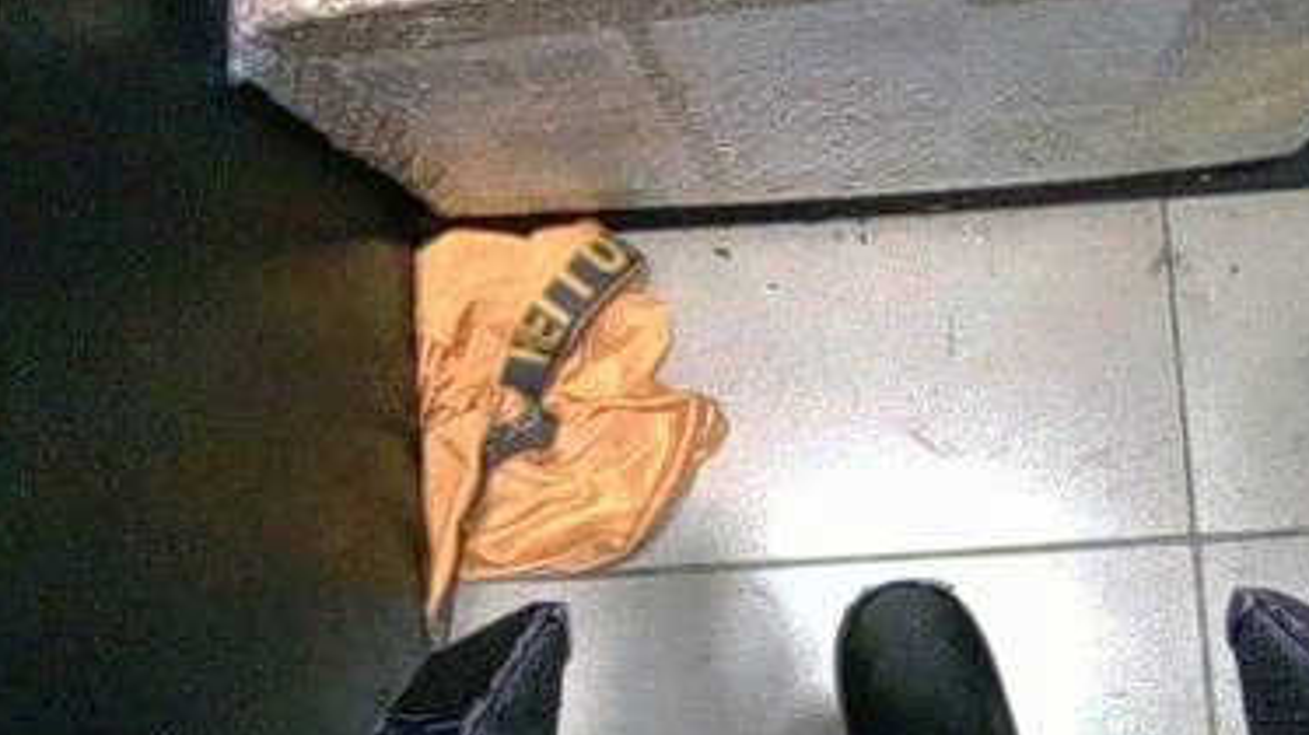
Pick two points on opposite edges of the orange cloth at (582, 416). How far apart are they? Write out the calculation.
Physical span ~ 13.3 cm
Edges: (420, 424), (720, 410)
Span in pixels = sqrt((720 - 420)**2 + (424 - 410)**2) = 300 px
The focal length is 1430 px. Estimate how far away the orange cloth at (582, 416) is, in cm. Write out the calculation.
Depth = focal length * physical span / span in pixels = 1430 * 13.3 / 300 = 63.4 cm
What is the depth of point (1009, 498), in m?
0.64
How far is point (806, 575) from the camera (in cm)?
64.6
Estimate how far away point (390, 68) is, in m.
0.45
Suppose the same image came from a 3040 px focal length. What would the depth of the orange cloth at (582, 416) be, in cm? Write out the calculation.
Depth = focal length * physical span / span in pixels = 3040 * 13.3 / 300 = 134.8 cm
